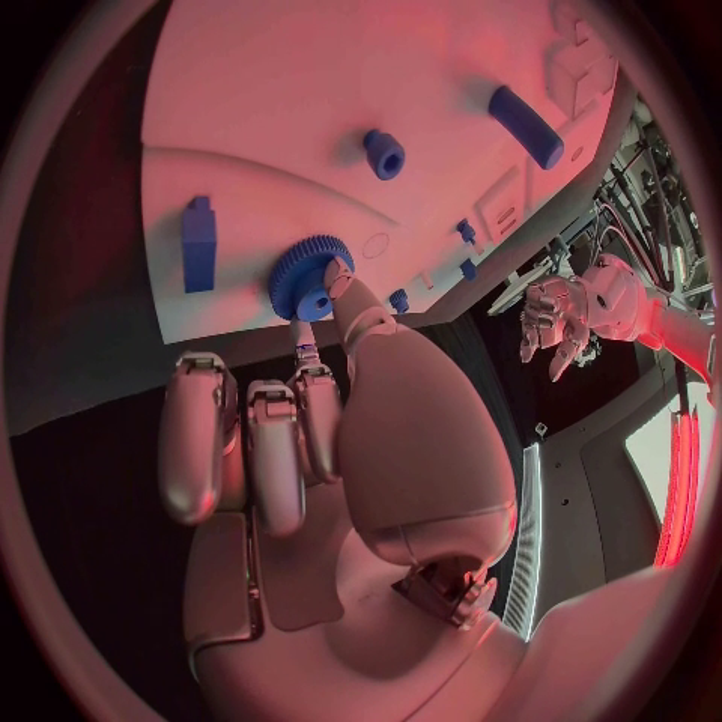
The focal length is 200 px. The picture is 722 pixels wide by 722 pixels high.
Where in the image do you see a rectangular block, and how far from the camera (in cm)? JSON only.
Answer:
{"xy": [199, 242], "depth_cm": 5.4}

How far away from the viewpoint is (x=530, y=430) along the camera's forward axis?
212.2cm

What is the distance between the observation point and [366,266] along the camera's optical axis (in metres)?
0.166

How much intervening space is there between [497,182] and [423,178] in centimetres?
10.2

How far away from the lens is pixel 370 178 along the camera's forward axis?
8.4cm

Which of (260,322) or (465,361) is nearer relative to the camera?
(260,322)

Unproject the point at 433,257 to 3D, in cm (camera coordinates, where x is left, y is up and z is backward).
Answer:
(-8.8, 9.2, -20.6)

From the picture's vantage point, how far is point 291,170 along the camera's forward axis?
65mm

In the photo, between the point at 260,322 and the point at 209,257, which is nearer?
the point at 209,257

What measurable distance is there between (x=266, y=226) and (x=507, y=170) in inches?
7.78

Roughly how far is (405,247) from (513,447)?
258.5 cm

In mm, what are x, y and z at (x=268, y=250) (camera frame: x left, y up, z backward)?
(50, 51, -104)

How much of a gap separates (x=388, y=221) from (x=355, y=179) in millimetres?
54

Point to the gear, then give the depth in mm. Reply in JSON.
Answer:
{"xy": [313, 274], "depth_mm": 118}

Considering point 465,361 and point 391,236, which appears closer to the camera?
point 391,236

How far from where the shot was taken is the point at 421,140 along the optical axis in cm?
7.4

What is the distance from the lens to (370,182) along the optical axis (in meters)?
0.086

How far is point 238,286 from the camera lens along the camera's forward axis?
0.115m

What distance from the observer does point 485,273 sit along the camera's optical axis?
365 mm
